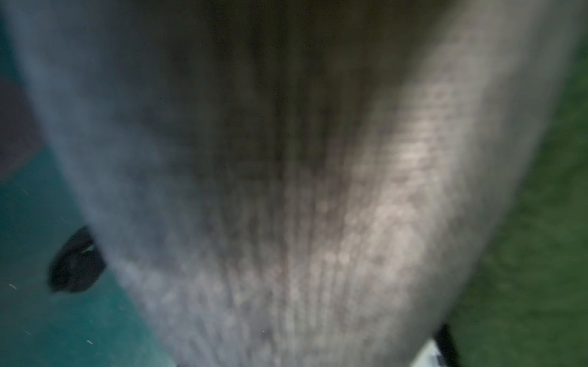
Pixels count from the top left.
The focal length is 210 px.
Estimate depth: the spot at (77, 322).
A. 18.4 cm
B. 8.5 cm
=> A
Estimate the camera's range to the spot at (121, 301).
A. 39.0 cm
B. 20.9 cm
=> B
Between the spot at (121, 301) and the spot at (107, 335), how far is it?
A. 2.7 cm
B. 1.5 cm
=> A
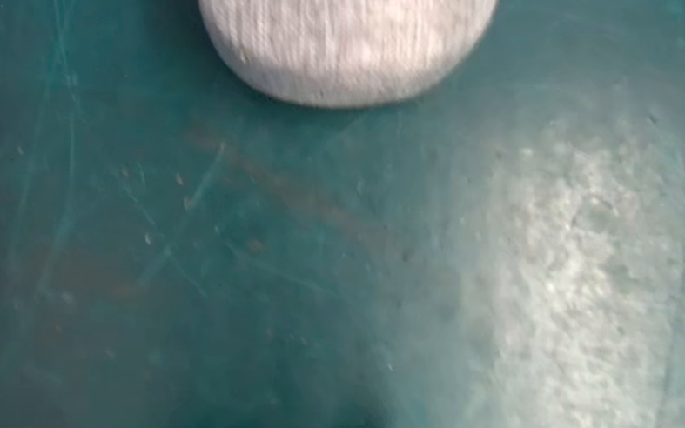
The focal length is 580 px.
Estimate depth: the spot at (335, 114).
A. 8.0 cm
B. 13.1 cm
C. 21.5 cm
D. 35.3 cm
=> B
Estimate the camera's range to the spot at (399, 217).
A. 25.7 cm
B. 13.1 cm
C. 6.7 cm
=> B
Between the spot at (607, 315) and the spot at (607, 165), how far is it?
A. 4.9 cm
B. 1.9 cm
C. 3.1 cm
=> C
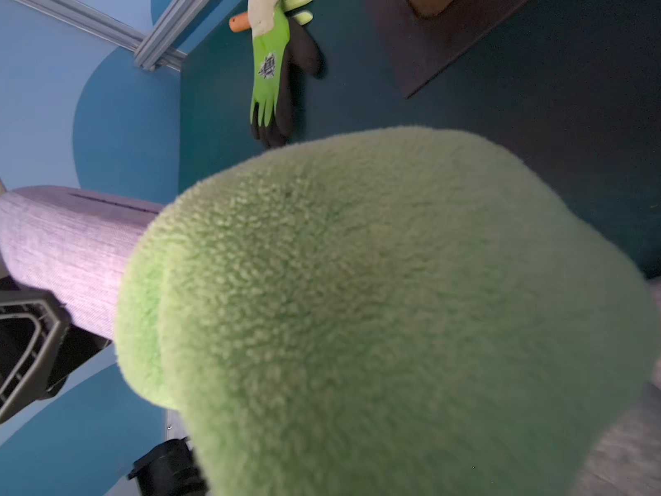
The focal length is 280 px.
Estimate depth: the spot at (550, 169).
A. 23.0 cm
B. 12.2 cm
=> A
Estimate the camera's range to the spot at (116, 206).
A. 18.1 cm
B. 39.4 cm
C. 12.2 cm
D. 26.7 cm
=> C
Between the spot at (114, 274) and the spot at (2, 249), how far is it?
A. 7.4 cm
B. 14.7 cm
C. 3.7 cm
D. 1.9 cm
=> A
